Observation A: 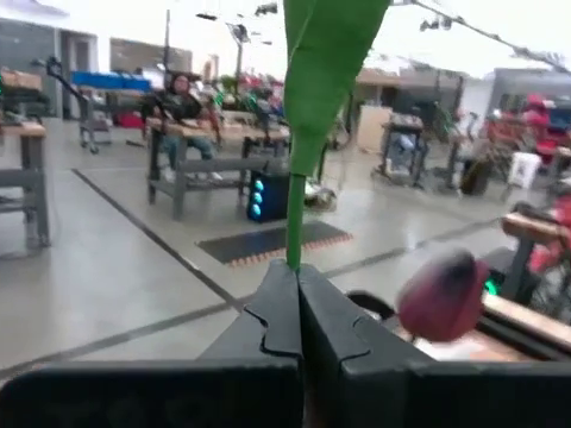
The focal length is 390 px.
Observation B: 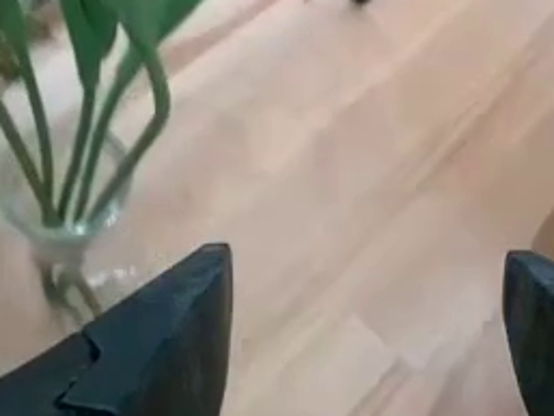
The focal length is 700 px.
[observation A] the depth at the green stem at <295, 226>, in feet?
~0.3 feet
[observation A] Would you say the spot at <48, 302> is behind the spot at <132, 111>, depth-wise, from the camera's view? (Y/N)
N
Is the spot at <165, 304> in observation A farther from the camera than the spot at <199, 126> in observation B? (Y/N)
Y
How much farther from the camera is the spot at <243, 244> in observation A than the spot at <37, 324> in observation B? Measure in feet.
8.9 feet
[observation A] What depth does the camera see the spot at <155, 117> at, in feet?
~11.5 feet
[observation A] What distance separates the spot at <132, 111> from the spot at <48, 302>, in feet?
~14.0 feet
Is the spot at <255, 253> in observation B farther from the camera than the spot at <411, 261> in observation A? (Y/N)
N
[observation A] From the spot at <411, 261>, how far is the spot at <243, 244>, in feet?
~4.5 feet
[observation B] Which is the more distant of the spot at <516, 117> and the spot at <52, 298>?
the spot at <516, 117>
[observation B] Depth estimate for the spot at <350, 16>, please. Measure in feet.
~1.5 feet
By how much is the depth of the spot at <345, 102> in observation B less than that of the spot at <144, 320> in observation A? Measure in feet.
5.0 feet
